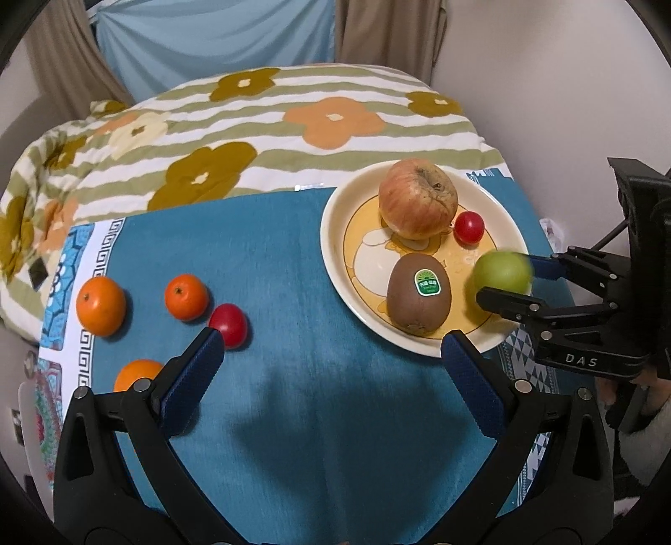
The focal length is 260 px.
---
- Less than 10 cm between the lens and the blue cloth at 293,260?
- no
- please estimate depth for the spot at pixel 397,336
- I'd say 16.0 cm.
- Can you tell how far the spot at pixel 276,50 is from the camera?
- I'd estimate 103.0 cm.
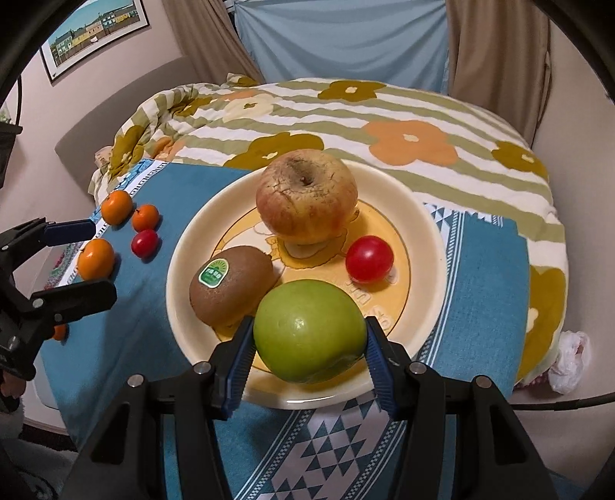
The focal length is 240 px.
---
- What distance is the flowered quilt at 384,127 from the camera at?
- Maybe 60.8 cm.
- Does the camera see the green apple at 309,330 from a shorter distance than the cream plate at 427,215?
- yes
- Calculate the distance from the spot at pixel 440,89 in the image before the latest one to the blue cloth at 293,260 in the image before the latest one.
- My estimate is 131.2 cm.
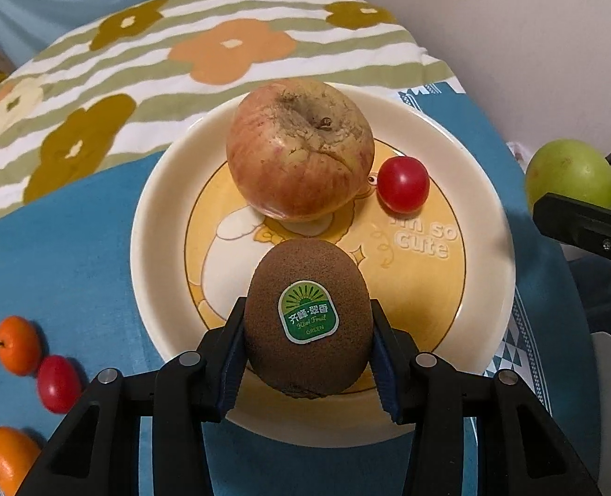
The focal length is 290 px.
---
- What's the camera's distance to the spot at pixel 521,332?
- 14.6 cm, roughly.
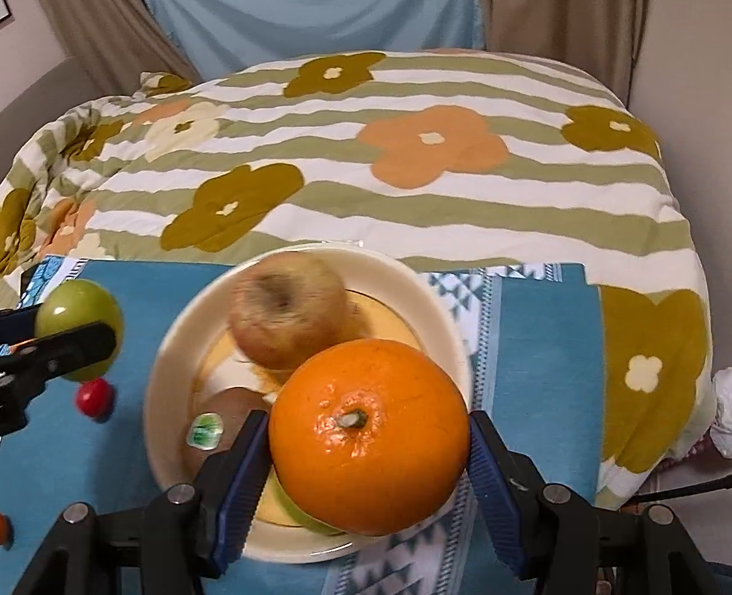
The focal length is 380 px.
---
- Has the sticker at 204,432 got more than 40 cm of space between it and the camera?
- no
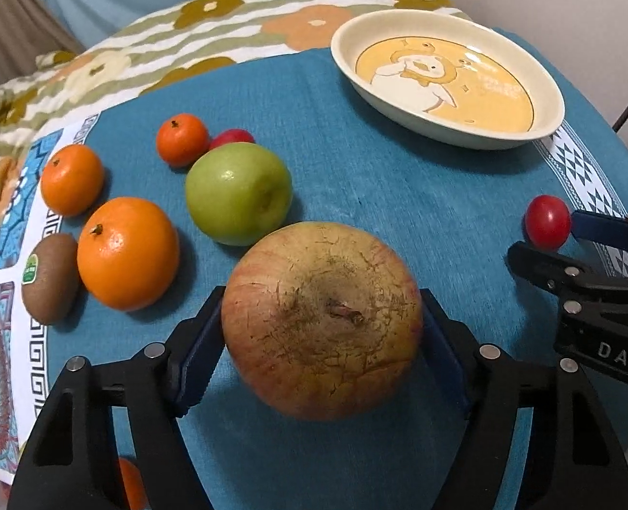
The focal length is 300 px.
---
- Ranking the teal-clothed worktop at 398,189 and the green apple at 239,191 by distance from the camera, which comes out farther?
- The teal-clothed worktop, it's more distant.
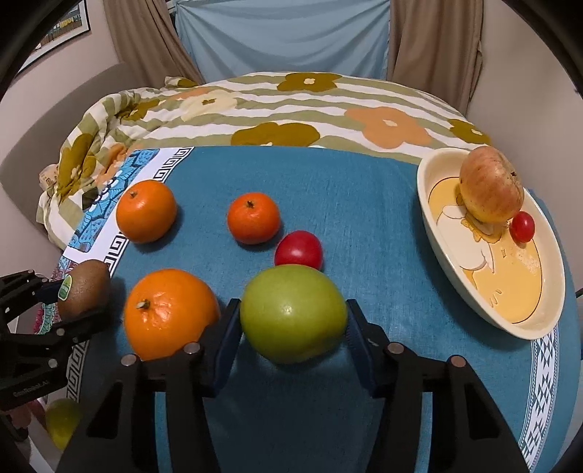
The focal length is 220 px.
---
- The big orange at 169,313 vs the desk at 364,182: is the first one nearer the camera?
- yes
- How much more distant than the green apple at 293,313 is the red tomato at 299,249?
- By about 4.4 cm.
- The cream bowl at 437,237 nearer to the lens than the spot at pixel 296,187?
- yes
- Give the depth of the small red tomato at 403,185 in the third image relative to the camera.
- Approximately 14.6 cm.
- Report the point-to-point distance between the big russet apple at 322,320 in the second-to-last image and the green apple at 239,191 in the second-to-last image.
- Estimated: 7.1 cm.
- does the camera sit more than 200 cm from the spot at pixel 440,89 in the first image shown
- no
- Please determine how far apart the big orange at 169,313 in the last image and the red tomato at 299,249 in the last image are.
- That's roughly 8.0 cm.
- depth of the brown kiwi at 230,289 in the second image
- Roughly 13.5 cm from the viewpoint.
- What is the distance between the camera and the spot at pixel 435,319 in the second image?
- That's 11.3 cm.
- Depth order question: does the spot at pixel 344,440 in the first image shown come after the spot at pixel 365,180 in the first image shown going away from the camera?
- no
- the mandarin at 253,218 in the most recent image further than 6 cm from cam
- yes
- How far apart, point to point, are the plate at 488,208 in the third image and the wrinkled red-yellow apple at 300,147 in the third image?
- Straight line: 11.9 cm.
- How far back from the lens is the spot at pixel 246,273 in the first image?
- About 21.8 cm from the camera.
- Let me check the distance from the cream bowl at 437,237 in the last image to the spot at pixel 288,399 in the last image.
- It comes to 13.3 cm.
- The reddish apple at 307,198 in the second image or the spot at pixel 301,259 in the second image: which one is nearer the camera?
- The reddish apple at 307,198 in the second image, by the look of it.
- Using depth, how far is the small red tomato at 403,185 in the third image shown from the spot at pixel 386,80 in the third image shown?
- roughly 45.9 cm
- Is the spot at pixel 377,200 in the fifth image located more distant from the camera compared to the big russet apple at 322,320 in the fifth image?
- yes
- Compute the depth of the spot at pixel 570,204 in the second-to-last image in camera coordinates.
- It's about 15.2 cm away.
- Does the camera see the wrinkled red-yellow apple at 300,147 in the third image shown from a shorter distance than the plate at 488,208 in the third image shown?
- yes
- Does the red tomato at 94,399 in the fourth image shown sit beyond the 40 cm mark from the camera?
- no
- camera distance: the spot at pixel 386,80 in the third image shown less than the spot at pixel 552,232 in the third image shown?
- no
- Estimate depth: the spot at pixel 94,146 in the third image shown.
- The spot at pixel 94,146 in the third image shown sits about 39.4 cm away.
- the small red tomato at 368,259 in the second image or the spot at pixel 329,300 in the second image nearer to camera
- Should be the spot at pixel 329,300 in the second image.
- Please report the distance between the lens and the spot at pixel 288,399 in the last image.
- Depth: 10.8 cm.
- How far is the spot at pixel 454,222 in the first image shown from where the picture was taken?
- Looks like 25.0 cm.
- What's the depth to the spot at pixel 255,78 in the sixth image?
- I'd say 84.7 cm.
